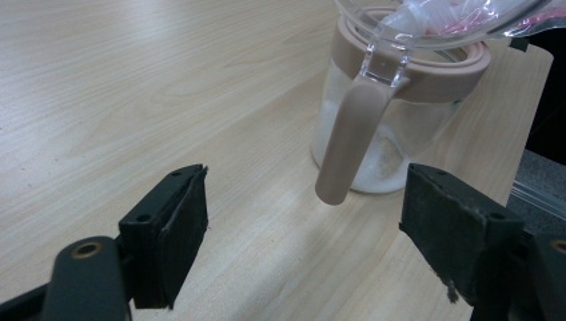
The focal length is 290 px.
- the spot at x=222, y=300 vs the spot at x=466, y=103 nearer: spot at x=222, y=300
- the spot at x=382, y=78 vs the spot at x=79, y=225 nearer: spot at x=382, y=78
- the spot at x=511, y=276 vs the spot at x=38, y=150 nearer: spot at x=511, y=276
- estimated 3D distance, the spot at x=382, y=78 to the spot at x=38, y=150 (centimetres): 22
- depth reading for the spot at x=259, y=304 (centimetres): 14
- d(the spot at x=259, y=304, the spot at x=466, y=103) (centimetres): 27
